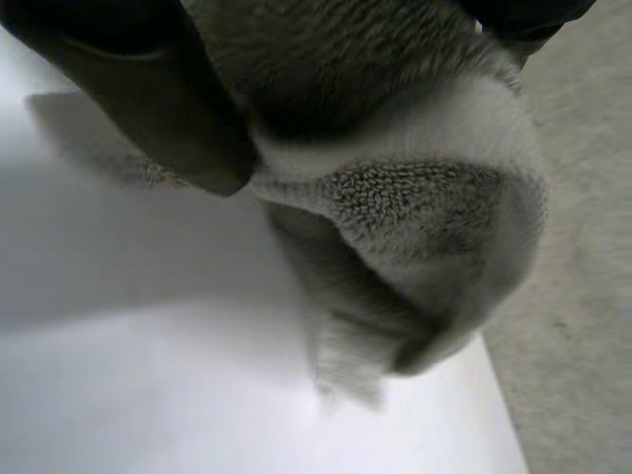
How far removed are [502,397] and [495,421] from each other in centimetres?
8.0

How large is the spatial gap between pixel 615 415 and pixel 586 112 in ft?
1.33

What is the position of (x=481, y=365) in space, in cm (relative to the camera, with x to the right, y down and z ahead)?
(23.7, 18.5, 54.2)

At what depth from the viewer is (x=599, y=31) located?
505 mm

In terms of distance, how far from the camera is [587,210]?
1.702 ft

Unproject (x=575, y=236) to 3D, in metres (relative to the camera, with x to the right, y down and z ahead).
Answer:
(0.359, 0.004, 0.527)

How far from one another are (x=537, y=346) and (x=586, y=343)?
0.193 ft

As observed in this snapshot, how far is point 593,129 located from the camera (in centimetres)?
51.1

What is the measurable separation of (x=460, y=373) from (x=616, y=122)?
38.1 cm

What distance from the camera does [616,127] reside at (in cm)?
49.9

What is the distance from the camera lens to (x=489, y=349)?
588mm

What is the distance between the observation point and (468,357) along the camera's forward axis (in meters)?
0.51

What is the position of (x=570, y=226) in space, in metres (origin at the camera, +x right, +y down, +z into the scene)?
(0.354, -0.010, 0.530)

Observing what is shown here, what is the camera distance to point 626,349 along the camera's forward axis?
1.645 feet

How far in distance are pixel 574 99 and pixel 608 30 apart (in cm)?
8.9

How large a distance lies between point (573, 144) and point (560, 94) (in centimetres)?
7.2

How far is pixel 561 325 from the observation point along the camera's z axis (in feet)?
1.77

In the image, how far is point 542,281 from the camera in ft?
1.80
